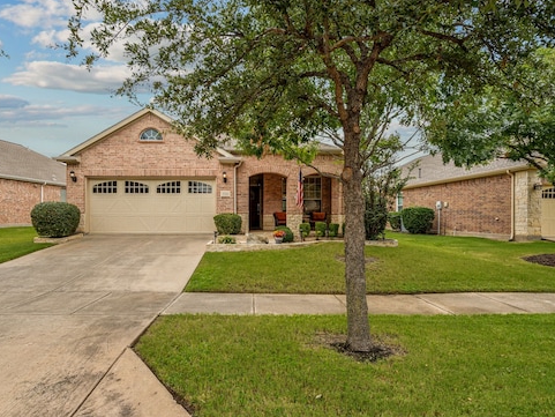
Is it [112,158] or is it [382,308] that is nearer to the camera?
[382,308]

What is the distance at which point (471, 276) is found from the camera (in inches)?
362

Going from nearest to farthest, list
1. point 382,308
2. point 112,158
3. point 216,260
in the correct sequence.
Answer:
1. point 382,308
2. point 216,260
3. point 112,158

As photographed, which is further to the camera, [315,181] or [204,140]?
[315,181]

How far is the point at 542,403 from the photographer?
3296 millimetres

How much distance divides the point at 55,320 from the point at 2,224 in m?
20.9

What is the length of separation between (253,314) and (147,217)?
10842 mm

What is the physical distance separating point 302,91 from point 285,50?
64 centimetres

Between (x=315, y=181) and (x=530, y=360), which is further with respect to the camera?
(x=315, y=181)

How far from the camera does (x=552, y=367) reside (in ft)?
13.3

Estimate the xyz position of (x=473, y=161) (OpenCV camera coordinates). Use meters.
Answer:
(5.46, -1.31, 10.65)

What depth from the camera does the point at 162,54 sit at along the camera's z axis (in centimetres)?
515

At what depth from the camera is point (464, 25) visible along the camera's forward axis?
14.9 feet

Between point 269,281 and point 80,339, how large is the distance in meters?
4.43

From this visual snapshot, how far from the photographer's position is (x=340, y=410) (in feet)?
10.2

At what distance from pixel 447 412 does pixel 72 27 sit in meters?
5.48

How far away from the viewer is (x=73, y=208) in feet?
46.1

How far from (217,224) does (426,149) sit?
772cm

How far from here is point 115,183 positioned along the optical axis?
1555cm

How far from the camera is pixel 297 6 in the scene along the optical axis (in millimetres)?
4131

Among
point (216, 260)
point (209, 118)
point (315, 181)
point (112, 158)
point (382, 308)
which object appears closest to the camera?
point (209, 118)

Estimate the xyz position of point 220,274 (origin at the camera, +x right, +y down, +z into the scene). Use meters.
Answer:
(-1.38, 1.60, 9.01)

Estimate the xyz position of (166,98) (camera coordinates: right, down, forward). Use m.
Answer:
(-1.62, -1.59, 5.48)
